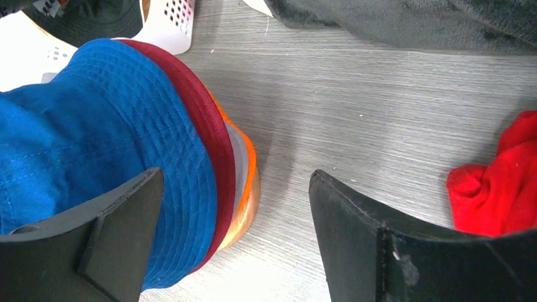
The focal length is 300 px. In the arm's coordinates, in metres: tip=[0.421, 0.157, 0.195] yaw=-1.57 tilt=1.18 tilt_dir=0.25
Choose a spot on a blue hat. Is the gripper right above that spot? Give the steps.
Blue hat: pixel (54, 143)
Where the gripper would land: (328, 194)
Error right in the picture ≈ -0.089 m
Error up in the picture ≈ 0.019 m
Picture right, in the arm's axes = (cos(yaw), sin(yaw)) = (cos(-1.57), sin(-1.57)) = (0.001, -1.000)
Picture up, in the arm's axes = (-sin(yaw), cos(yaw)) = (1.000, 0.001)
Move = error right × picture right + error up × picture up = -0.089 × (0.001, -1.000) + 0.019 × (1.000, 0.001) = (0.019, 0.089) m
New position = tip + move = (0.421, 0.157) + (0.019, 0.089) = (0.440, 0.246) m
Length of the move = √(0.019² + 0.089²) = 0.091 m
Lined up (within 0.02 m)? 0.091 ≥ 0.02, so no
